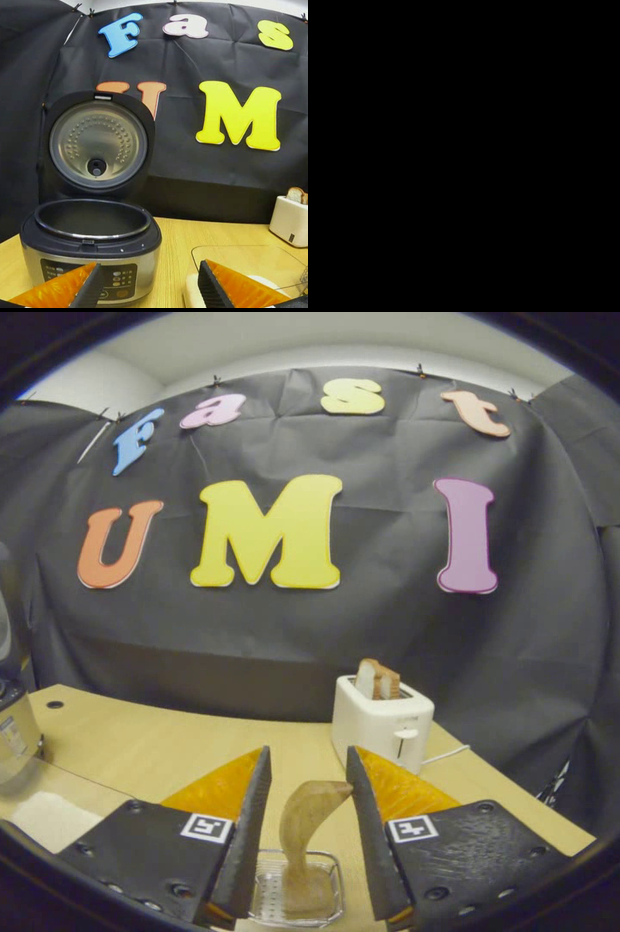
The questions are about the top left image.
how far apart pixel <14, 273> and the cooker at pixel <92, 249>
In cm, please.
22.9
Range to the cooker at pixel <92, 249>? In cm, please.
19.9
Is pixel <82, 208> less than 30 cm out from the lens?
No
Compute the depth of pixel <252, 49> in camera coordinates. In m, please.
0.720
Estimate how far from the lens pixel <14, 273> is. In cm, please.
24.6
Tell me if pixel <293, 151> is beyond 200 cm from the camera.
No
